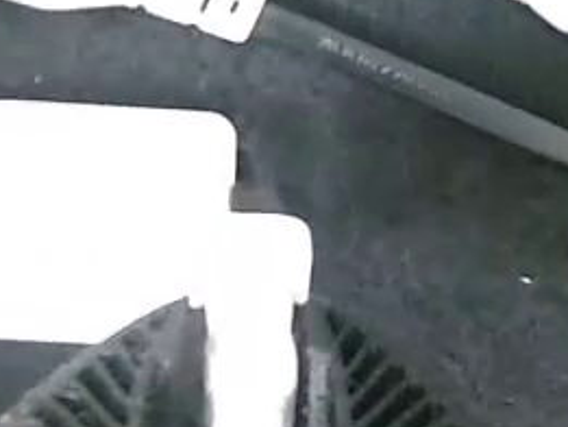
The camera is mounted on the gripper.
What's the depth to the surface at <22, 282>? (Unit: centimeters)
roughly 14.9 cm
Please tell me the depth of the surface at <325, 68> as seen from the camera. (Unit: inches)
roughly 5.5 in
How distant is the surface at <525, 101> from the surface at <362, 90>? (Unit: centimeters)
roughly 2.4 cm
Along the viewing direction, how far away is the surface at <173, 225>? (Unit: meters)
roughly 0.144 m
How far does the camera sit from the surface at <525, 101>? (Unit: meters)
roughly 0.142 m
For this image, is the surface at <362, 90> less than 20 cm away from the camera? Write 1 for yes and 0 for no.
1
